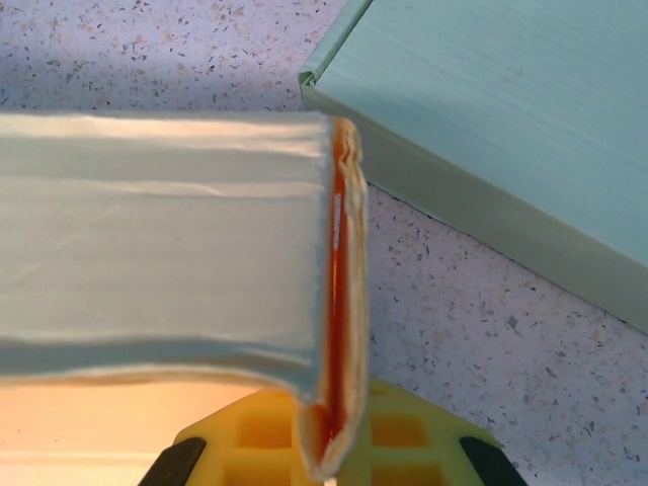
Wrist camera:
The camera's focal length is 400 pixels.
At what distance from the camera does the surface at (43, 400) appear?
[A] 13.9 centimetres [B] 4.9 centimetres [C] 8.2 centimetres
A
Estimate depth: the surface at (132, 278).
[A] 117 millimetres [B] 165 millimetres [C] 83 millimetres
C
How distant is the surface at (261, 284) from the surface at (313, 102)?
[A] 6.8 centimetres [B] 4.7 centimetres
A
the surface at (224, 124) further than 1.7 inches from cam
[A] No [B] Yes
B
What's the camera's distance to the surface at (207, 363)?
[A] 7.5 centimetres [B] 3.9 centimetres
A
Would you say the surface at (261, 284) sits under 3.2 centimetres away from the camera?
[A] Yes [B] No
B
